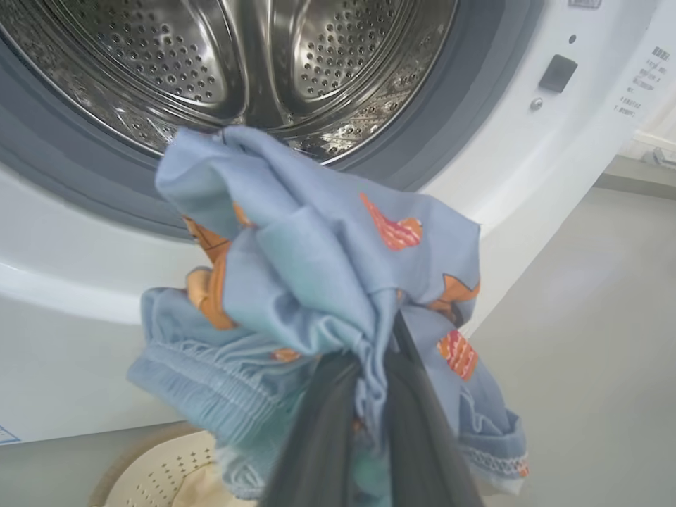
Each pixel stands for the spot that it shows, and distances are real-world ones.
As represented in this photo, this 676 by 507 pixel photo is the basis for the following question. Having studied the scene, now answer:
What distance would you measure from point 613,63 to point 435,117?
122 mm

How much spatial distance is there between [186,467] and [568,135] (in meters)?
0.44

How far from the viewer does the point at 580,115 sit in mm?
233

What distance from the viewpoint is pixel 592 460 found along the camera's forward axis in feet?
1.61

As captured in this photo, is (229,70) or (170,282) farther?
(229,70)

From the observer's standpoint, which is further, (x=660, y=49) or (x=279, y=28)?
(x=279, y=28)

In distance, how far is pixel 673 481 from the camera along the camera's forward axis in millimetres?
491

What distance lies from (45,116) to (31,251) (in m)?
0.08

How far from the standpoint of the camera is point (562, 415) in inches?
21.28

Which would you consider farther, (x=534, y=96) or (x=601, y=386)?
(x=601, y=386)

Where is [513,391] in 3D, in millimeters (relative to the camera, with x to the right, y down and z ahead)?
(292, 232, 559)

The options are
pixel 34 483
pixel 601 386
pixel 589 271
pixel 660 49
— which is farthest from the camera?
pixel 589 271

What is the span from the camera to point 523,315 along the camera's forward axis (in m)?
0.70

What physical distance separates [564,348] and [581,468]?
23.5 centimetres

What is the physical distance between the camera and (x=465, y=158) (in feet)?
0.84

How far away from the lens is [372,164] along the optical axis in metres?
0.28

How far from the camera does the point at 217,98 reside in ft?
1.59

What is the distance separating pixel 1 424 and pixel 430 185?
17.67 inches

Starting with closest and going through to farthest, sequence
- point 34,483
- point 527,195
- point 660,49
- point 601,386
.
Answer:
point 660,49 < point 527,195 < point 34,483 < point 601,386

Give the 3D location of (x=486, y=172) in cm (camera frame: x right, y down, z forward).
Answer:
(12.0, -6.5, 27.0)

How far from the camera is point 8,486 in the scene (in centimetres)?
36.1

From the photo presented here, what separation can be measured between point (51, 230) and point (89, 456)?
298 millimetres

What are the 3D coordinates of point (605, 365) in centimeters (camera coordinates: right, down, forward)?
(53.0, 22.6, 64.1)
